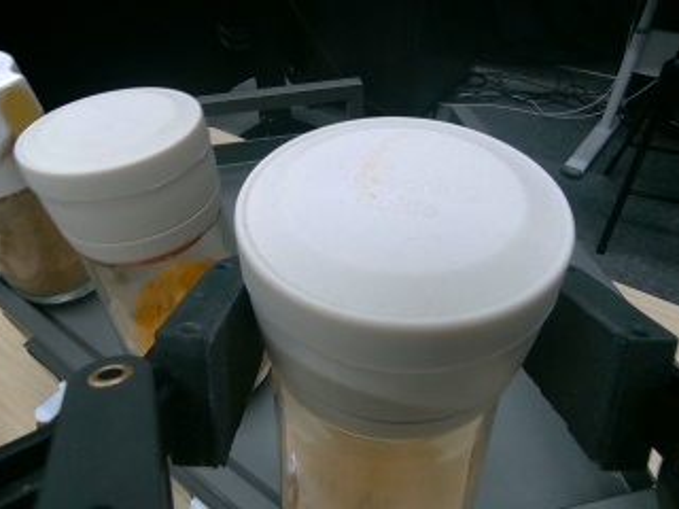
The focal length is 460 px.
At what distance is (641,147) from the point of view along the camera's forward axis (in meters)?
1.317

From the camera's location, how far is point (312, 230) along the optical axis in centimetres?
7.0

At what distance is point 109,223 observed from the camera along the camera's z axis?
0.427ft

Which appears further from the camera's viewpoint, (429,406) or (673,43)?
(673,43)

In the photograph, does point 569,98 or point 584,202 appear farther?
point 569,98

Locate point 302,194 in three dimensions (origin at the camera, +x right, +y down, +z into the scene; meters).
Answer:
(-0.006, -0.010, 0.076)

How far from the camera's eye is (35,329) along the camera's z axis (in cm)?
22.0

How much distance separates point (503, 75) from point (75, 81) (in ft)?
6.958

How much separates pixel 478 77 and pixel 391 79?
905 mm

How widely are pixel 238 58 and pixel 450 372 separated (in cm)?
203.9

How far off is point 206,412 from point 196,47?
1877mm

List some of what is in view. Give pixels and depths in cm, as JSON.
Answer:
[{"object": "jar", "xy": [397, 319], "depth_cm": 5.9}]

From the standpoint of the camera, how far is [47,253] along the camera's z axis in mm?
224

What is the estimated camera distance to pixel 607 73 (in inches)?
91.71

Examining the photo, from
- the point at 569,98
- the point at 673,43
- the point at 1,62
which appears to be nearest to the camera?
the point at 1,62

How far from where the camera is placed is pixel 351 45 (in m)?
1.939

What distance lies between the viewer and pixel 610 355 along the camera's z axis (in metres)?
0.071

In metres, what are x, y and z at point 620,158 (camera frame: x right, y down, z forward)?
(1.202, -0.413, 1.940)
